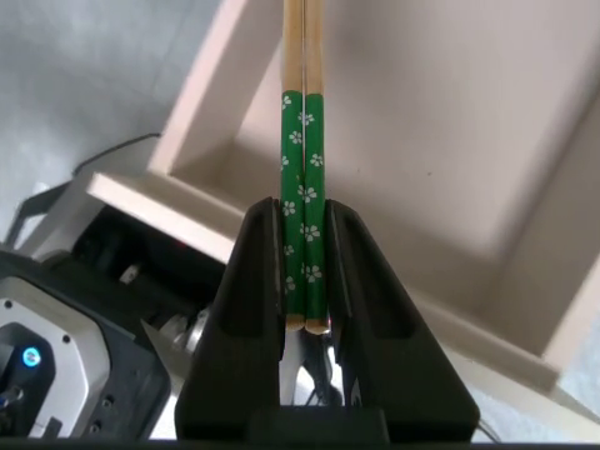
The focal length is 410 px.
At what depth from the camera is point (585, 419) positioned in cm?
27.8

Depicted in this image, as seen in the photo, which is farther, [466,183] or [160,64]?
[160,64]

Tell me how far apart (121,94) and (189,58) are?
0.539ft

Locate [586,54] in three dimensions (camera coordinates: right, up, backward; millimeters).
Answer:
(292, 174, -437)

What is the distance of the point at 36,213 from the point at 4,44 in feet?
1.55

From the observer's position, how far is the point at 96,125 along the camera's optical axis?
84.9 centimetres

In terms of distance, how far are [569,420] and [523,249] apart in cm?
17.7

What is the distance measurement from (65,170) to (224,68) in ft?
2.29

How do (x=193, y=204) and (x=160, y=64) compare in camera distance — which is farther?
(x=160, y=64)

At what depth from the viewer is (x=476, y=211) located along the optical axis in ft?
1.50

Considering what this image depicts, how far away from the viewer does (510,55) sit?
0.45m

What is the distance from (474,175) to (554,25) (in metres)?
0.17

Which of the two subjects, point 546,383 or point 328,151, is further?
point 328,151

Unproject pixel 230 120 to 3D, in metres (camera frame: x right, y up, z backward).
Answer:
(-0.074, 0.110, -0.425)

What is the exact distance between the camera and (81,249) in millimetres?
620

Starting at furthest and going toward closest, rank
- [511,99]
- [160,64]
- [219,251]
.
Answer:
[160,64], [511,99], [219,251]

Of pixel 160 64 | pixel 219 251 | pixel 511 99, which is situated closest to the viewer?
pixel 219 251

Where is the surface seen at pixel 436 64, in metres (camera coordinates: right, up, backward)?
(0.147, 0.174, -0.453)

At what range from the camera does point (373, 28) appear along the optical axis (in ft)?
1.49

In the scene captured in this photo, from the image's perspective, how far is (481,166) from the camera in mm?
456

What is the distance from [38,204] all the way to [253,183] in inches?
17.46

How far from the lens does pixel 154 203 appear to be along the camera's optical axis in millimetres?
291

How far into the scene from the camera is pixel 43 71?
0.85m
